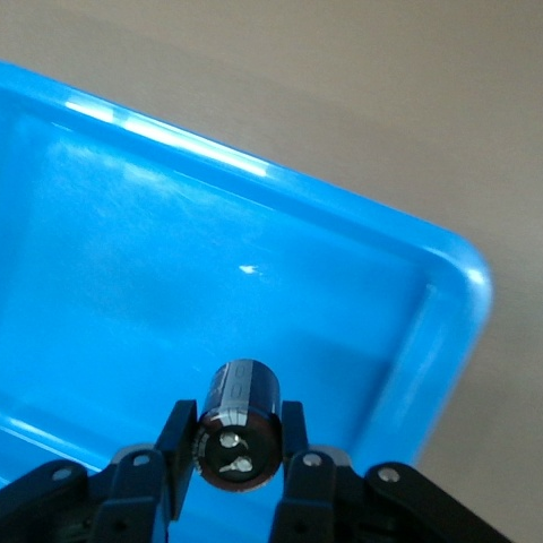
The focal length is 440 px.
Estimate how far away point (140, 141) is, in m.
0.25
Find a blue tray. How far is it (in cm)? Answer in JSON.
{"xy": [101, 255], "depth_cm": 28.3}
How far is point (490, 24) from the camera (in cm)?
24.0
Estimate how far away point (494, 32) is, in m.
0.24
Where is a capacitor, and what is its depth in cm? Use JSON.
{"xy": [236, 446], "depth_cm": 13.8}
